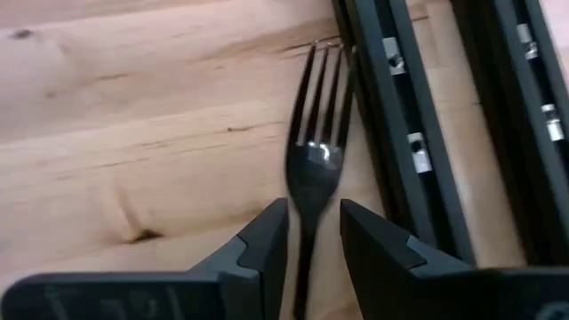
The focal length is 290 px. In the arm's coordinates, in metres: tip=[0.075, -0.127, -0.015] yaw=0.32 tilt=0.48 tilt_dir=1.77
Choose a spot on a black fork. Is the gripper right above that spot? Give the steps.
Black fork: at (316, 169)
Spot straight below the gripper: (317, 208)
Gap right in the image ≈ 0.000 m
Gap up in the image ≈ 0.015 m
Image right, in the arm's axes = (cos(yaw), sin(yaw)) = (cos(0.32), sin(0.32)) = (0.949, 0.315)
Image up, in the arm's axes = (-sin(yaw), cos(yaw)) = (-0.315, 0.949)
Move = gap right × image right + gap up × image up = 0.000 × (0.949, 0.315) + 0.015 × (-0.315, 0.949) = (-0.005, 0.014) m
Target = tip + move = (0.075, -0.127) + (-0.005, 0.014) = (0.070, -0.113) m
Distance to move = √((-0.005)² + 0.014²) = 0.015 m
Lined up (within 0.02 m)? 0.015 < 0.02, so yes
